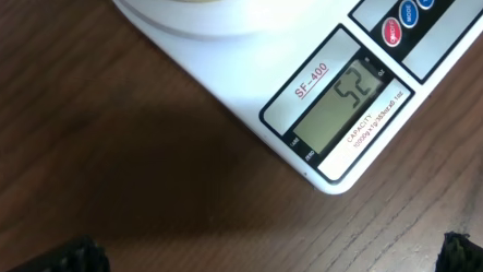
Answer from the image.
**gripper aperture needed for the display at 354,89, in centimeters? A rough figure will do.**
2 centimeters.

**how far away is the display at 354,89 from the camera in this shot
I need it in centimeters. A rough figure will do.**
19 centimeters.

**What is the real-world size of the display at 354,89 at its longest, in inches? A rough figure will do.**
2 inches.

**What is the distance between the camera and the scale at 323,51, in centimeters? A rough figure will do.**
19 centimeters.

